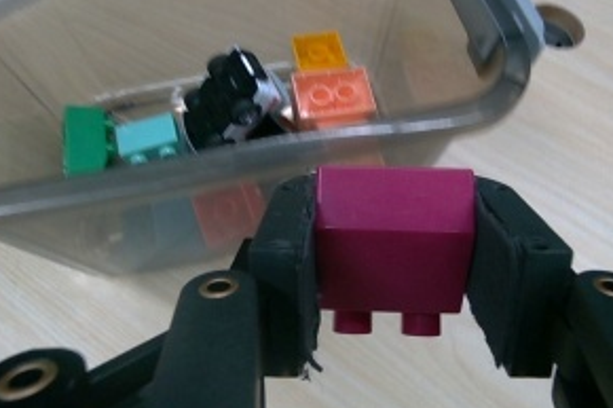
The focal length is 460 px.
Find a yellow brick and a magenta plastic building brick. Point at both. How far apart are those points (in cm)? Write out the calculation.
Yellow brick: pixel (318, 49), depth ≈ 30.4 cm
Magenta plastic building brick: pixel (394, 235), depth ≈ 9.3 cm
Difference in the image plane ≈ 10.2 cm
Depth difference = 30.4 - 9.3 = 21.1 cm
Straight-line distance = sqrt(difference in the image plane^2 + depth difference^2) = sqrt(10.2^2 + 21.1^2) = 23.4 cm
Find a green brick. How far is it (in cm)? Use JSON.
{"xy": [85, 138], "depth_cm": 24.8}
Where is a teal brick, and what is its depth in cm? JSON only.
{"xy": [151, 138], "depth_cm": 25.0}
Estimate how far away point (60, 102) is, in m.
0.276
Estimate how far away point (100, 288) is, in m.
0.247
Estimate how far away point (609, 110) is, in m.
0.333
